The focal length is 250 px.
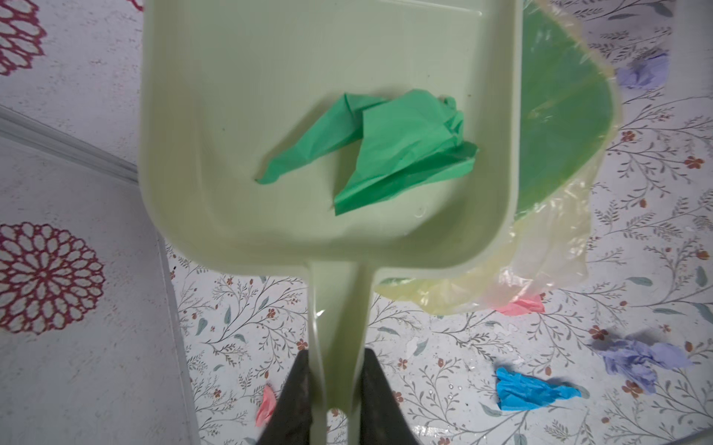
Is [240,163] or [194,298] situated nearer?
[240,163]

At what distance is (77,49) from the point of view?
38.4 cm

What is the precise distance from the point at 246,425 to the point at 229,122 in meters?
0.50

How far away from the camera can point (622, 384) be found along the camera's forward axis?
1.018 ft

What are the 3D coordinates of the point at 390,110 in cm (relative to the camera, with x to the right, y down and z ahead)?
(2.2, -4.2, 10.0)

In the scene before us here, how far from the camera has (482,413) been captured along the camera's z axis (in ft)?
1.12

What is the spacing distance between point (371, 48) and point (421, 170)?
0.174 ft

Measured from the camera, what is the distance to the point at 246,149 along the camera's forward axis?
0.335ft

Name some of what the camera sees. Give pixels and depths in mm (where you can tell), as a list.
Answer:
- dustpan (238, 115): 101 mm
- bin (559, 115)

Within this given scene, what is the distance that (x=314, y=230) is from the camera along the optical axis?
10.2 cm

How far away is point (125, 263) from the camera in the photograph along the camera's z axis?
52.4 cm

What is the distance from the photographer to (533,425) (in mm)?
324

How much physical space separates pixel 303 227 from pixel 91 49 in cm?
53.3

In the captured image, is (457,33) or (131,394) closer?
(457,33)

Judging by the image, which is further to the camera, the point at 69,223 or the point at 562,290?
the point at 69,223

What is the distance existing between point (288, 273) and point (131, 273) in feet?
2.03

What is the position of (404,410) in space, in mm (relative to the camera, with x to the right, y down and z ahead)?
(102, 261, 367)

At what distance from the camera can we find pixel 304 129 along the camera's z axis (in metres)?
0.10
